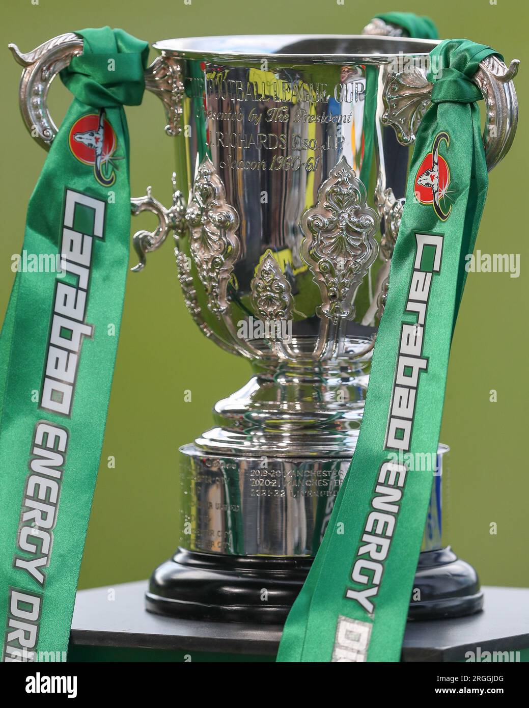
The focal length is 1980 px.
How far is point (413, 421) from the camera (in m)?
1.226
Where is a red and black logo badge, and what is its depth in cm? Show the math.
Location: (435, 179)
Endpoints: (438, 133), (438, 217)
Size in the image = 217 - 133 = 84 px
Physical size ≈ 5.3 cm
Depth = focal length × physical size / size in the image = 1980 × 5.3 / 84 = 124.9 cm
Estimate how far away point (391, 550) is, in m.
1.212
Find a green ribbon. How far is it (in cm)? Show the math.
Location: (400, 392)
Endpoints: (341, 660), (473, 44)
Size in the image = √((473 - 341)² + (660 - 44)²) = 630 px
Physical size ≈ 39.0 cm
Depth = focal length × physical size / size in the image = 1980 × 39.0 / 630 = 122.6 cm
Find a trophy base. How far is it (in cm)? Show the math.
Location: (284, 583)
Endpoints: (148, 589), (479, 589)
Size in the image = 479 - 148 = 331 px
Physical size ≈ 21.7 cm
Depth = focal length × physical size / size in the image = 1980 × 21.7 / 331 = 129.8 cm
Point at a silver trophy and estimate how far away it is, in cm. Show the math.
Location: (283, 288)
Endpoints: (283, 619), (287, 36)
Size in the image = √((287 - 283)² + (619 - 36)²) = 583 px
Physical size ≈ 37.9 cm
Depth = focal length × physical size / size in the image = 1980 × 37.9 / 583 = 128.7 cm
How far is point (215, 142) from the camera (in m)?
1.288
